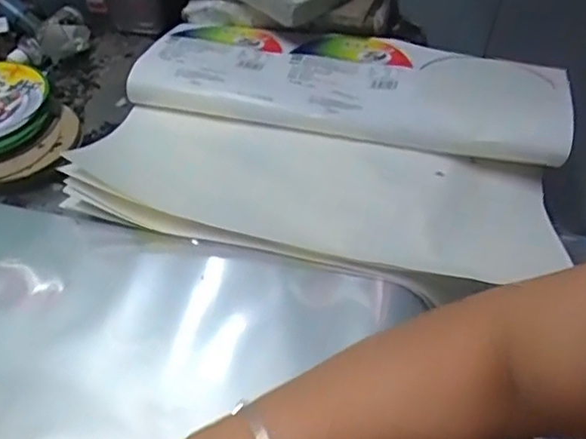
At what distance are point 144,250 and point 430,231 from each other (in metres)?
0.283

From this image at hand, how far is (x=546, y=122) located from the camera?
0.643 m

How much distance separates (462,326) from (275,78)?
42.0 cm

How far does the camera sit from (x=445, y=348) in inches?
13.25

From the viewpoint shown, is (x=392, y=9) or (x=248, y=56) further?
(x=392, y=9)

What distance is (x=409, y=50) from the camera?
2.375 ft

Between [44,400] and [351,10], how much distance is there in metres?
0.539

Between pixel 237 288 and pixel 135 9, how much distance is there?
0.434m

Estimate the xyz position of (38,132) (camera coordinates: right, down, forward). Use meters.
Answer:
(-0.273, -0.094, 0.638)

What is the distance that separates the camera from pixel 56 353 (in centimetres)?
58.2

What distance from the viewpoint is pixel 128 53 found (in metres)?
0.782

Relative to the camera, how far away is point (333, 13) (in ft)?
2.355

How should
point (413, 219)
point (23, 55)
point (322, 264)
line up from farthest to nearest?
1. point (23, 55)
2. point (413, 219)
3. point (322, 264)

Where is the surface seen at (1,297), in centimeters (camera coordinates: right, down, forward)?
(-28.4, 7.6, 57.9)

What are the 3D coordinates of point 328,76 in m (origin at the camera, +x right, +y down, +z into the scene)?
(0.040, -0.165, 0.693)

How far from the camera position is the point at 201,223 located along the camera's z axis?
544mm

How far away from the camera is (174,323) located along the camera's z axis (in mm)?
585

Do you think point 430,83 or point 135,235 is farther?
point 430,83

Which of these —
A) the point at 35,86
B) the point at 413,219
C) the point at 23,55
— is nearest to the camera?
the point at 413,219

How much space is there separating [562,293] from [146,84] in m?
0.520

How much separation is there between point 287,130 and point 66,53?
0.317 m

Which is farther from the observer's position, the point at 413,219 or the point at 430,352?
the point at 413,219

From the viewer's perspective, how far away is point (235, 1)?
74.6 centimetres
